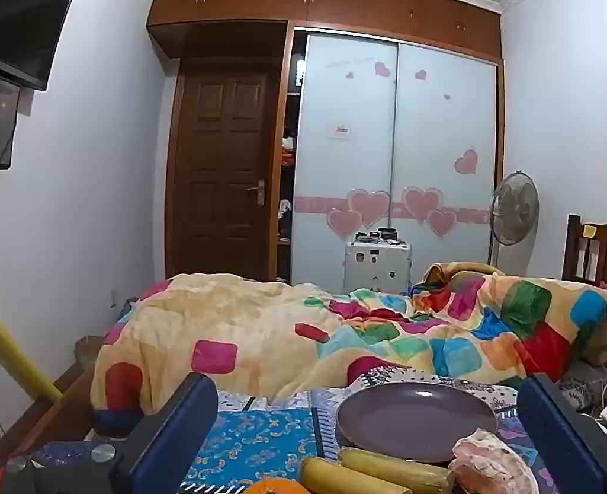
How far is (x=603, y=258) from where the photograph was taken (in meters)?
1.279

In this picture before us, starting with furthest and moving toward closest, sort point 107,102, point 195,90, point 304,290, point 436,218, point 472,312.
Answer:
point 195,90
point 436,218
point 107,102
point 304,290
point 472,312

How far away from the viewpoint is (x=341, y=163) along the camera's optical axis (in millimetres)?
2251

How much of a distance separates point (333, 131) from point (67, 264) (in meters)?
1.711

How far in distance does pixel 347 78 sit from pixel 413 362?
200.9cm

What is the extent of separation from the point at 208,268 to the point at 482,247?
6.776ft

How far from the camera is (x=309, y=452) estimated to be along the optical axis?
1.169 ft

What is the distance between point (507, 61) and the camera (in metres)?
2.103

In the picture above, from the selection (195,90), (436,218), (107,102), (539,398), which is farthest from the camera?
(195,90)

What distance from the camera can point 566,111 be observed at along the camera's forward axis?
1.538 m

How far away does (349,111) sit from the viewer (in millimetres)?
2216

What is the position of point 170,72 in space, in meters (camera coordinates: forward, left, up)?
(2.669, 1.167, 1.448)

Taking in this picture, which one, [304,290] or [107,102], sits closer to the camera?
[304,290]

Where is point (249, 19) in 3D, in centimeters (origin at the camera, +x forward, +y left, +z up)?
(206.4, 41.9, 149.3)

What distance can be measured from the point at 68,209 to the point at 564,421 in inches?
74.40

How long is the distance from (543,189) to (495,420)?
1.957m

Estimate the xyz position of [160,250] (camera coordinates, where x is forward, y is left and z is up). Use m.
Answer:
(2.818, 1.177, -0.014)

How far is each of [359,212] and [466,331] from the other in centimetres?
151.0

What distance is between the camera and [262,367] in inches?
26.14

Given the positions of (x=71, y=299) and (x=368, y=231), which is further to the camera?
(x=368, y=231)

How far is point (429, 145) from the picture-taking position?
88.15 inches

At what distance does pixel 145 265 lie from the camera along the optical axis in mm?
2623

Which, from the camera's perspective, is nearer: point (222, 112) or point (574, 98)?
point (574, 98)
